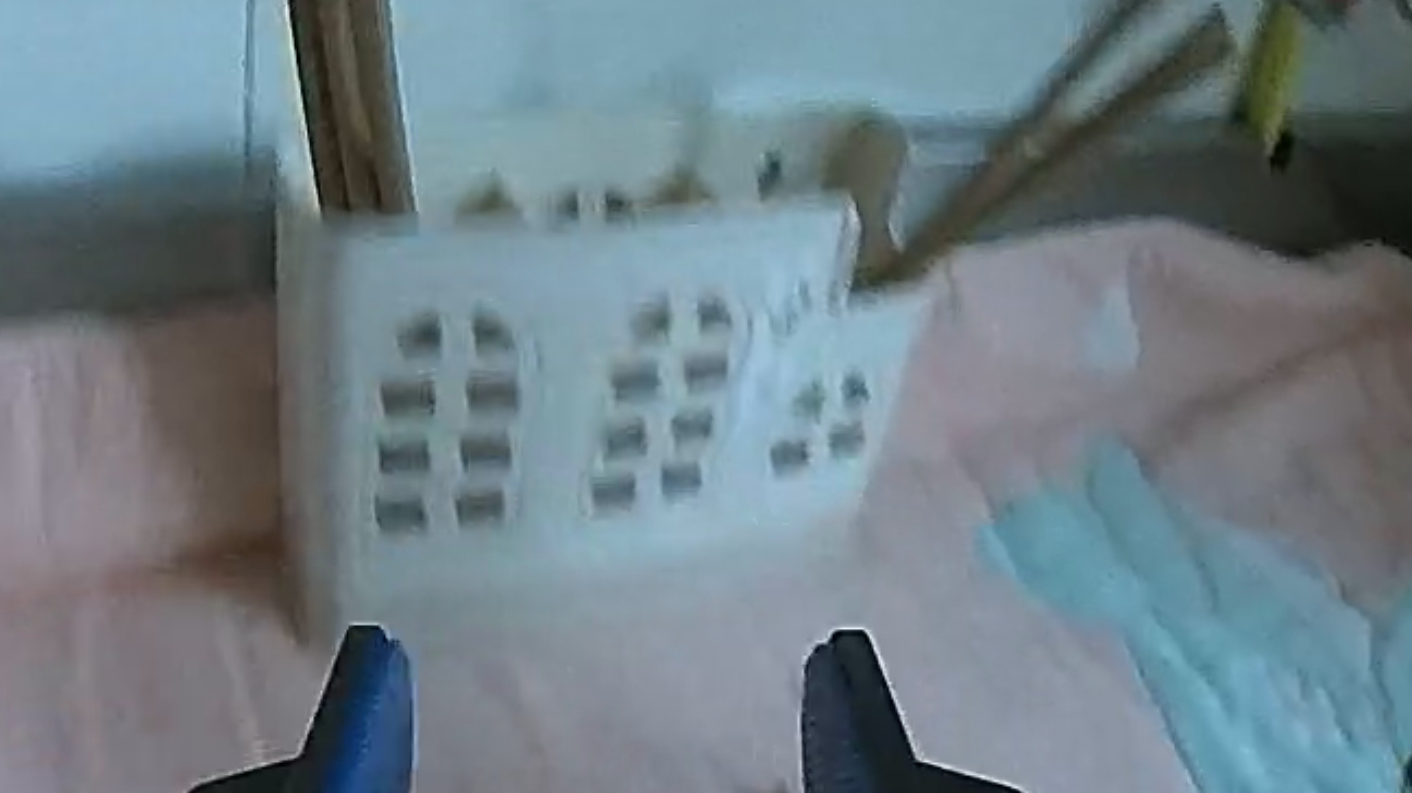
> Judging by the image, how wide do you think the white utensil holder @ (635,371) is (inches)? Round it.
Close to 5 in.
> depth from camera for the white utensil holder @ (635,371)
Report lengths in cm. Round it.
Its depth is about 36 cm.
